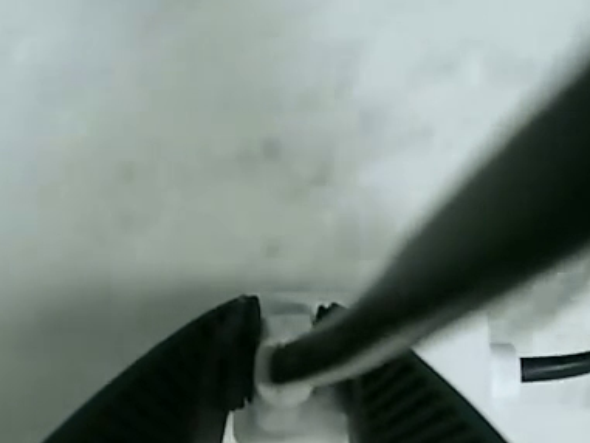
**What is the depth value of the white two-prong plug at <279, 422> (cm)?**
12.5cm

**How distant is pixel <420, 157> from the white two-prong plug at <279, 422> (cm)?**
7.3cm

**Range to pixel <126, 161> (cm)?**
16.0cm

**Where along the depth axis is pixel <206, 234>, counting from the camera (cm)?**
15.9cm

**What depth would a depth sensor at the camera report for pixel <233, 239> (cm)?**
15.9cm

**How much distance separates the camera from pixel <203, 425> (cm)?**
10.3cm

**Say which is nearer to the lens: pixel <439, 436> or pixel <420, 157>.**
pixel <439, 436>

